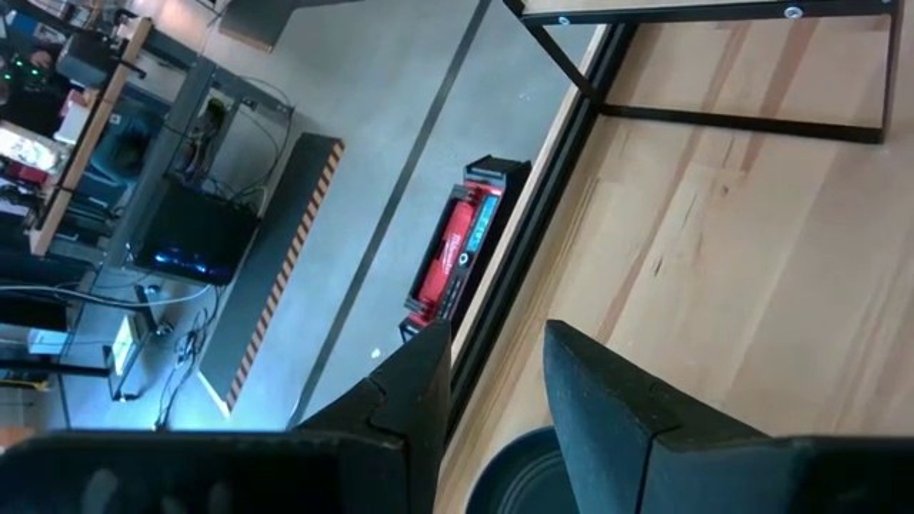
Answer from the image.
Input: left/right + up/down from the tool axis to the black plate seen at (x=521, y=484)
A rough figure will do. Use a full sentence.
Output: The alignment correction needed for the black plate in the gripper frame is 4 cm to the right and 23 cm down.
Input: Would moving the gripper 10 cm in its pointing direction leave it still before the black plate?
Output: yep
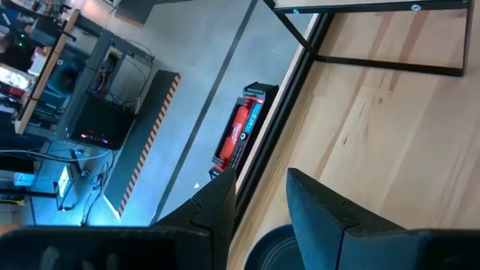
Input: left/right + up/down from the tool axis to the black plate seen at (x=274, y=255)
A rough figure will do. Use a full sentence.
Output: The alignment correction needed for the black plate in the gripper frame is 4 cm to the right and 23 cm down.
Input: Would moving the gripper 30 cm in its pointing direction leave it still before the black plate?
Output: nope
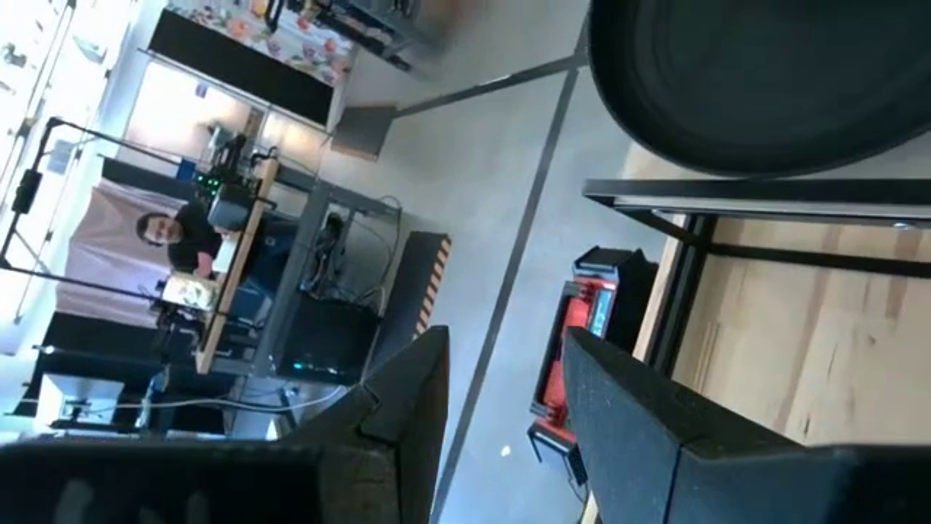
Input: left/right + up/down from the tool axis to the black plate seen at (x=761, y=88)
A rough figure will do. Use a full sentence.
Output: The alignment correction needed for the black plate in the gripper frame is 16 cm to the right and 6 cm up.
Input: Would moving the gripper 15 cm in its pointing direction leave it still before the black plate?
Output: yep
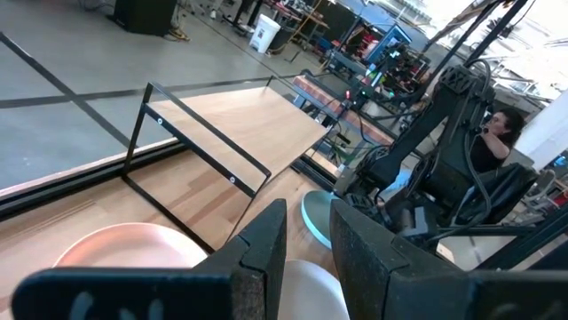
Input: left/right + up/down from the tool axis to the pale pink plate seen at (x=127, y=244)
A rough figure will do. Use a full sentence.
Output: The alignment correction needed for the pale pink plate seen at (x=127, y=244) in the gripper frame is 22 cm to the left and 18 cm down.
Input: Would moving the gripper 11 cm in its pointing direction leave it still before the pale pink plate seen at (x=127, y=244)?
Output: yep
